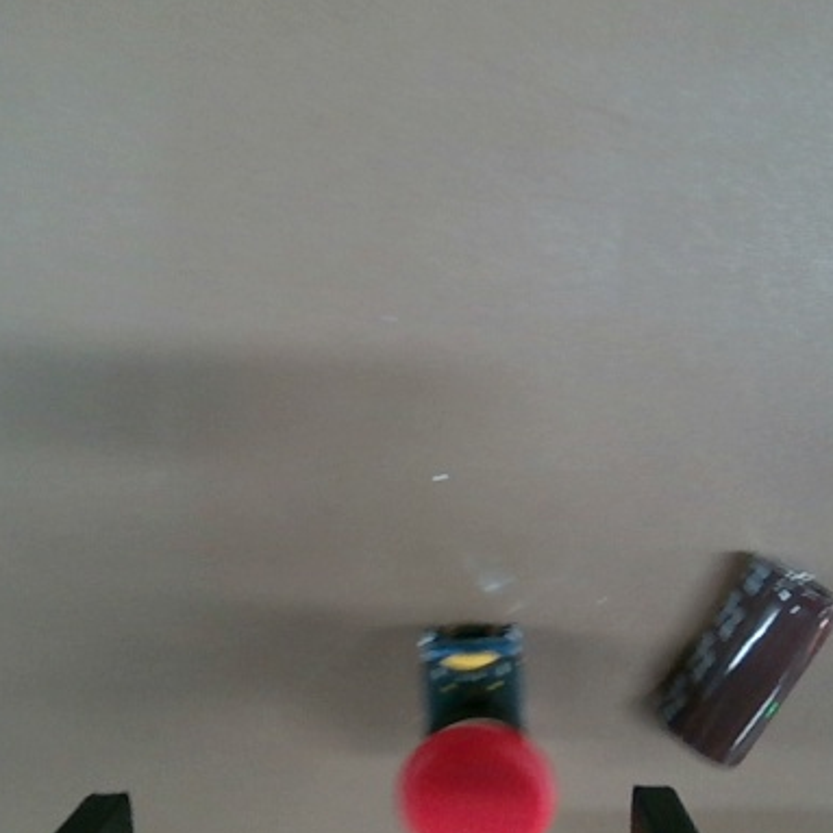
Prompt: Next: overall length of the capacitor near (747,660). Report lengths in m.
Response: 0.063 metres

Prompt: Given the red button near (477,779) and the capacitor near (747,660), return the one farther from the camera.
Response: the capacitor

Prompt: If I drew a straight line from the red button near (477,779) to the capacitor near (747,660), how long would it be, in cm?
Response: 9.7 centimetres

